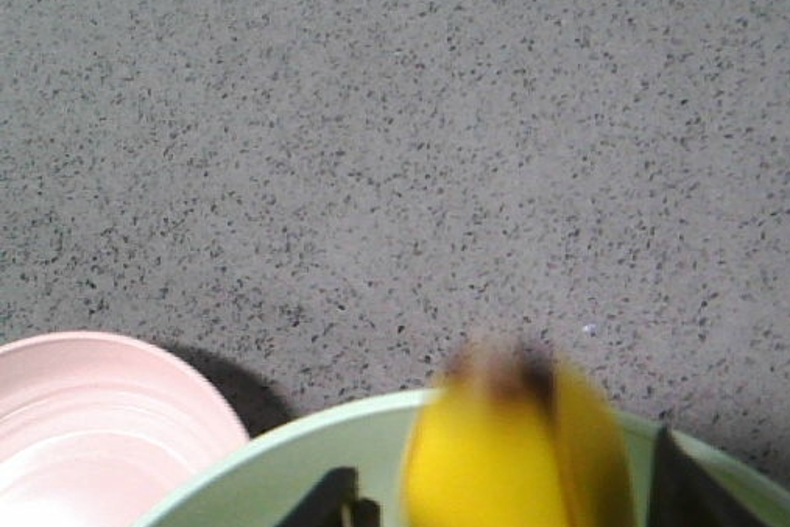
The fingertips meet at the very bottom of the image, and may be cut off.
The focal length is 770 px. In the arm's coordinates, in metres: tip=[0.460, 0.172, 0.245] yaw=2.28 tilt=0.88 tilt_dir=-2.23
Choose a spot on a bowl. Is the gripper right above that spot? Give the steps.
Bowl: at (212, 519)
Where the gripper would land: (513, 518)
Gap right in the image ≈ -0.076 m
Gap up in the image ≈ 0.013 m
Image right, in the arm's axes = (cos(yaw), sin(yaw)) = (cos(2.28), sin(2.28)) = (-0.651, 0.759)
Image up, in the arm's axes = (-sin(yaw), cos(yaw)) = (-0.759, -0.651)
Move = gap right · image right + gap up · image up = -0.076 · (-0.651, 0.759) + 0.013 · (-0.759, -0.651) = (0.040, -0.066) m
Goal = tip + move = (0.460, 0.172) + (0.040, -0.066) = (0.500, 0.106) m
Length of the move = √(0.040² + (-0.066)²) = 0.077 m
Lined up (within 0.02 m)? 0.077 ≥ 0.02, so no
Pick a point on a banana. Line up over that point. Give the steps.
Banana: at (518, 501)
Where the gripper would land: (513, 518)
Gap right in the image ≈ 0.001 m
Gap up in the image ≈ 0.002 m
Image right, in the arm's axes = (cos(yaw), sin(yaw)) = (cos(2.28), sin(2.28)) = (-0.651, 0.759)
Image up, in the arm's axes = (-sin(yaw), cos(yaw)) = (-0.759, -0.651)
Move = gap right · image right + gap up · image up = 0.001 · (-0.651, 0.759) + 0.002 · (-0.759, -0.651) = (-0.002, -0.001) m
Goal = tip + move = (0.460, 0.172) + (-0.002, -0.001) = (0.458, 0.171) m
Length of the move = √((-0.002)² + (-0.001)²) = 0.002 m
Lined up before moving (within 0.02 m)? 0.002 < 0.02, so yes
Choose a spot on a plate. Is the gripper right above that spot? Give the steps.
Plate: at (109, 420)
Where the gripper would land: (513, 518)
Gap right in the image ≈ -0.176 m
Gap up in the image ≈ 0.072 m
Image right, in the arm's axes = (cos(yaw), sin(yaw)) = (cos(2.28), sin(2.28)) = (-0.651, 0.759)
Image up, in the arm's axes = (-sin(yaw), cos(yaw)) = (-0.759, -0.651)
Move = gap right · image right + gap up · image up = -0.176 · (-0.651, 0.759) + 0.072 · (-0.759, -0.651) = (0.060, -0.180) m
Goal = tip + move = (0.460, 0.172) + (0.060, -0.180) = (0.520, -0.008) m
Length of the move = √(0.060² + (-0.180)²) = 0.190 m
Lined up (within 0.02 m)? 0.190 ≥ 0.02, so no
